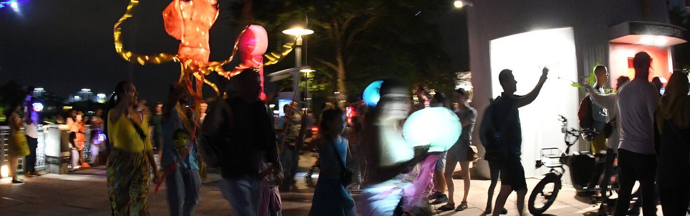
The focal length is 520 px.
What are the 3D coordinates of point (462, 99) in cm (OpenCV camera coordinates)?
(159, -11, 700)

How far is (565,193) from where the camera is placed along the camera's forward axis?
7769 millimetres

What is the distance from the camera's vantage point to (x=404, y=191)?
3.41 meters

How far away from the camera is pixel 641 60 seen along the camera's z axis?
4.35 metres

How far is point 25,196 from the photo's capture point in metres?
8.90

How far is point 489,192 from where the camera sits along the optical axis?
249 inches

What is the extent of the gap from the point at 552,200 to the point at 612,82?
3.67 metres

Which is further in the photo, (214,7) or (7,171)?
(7,171)

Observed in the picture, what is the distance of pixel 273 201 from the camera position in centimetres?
432

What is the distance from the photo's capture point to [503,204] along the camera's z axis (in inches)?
207

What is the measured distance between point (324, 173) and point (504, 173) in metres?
2.25

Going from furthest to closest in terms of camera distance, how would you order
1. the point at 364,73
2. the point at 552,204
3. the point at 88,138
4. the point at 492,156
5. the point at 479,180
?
the point at 364,73 → the point at 88,138 → the point at 479,180 → the point at 552,204 → the point at 492,156

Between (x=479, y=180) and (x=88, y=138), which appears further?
(x=88, y=138)

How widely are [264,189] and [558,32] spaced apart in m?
6.55

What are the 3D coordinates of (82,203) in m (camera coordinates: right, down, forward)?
(-4.10, 1.49, 8.23)

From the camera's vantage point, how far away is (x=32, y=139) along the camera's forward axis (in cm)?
1100

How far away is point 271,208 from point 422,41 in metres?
19.2

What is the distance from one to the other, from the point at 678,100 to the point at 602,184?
2.20 meters

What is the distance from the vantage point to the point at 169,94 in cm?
517

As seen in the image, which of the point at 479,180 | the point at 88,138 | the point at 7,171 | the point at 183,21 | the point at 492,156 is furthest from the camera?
the point at 88,138

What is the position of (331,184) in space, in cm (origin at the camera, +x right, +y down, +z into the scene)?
(-9, 55, 375)

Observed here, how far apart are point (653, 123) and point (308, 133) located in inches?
379
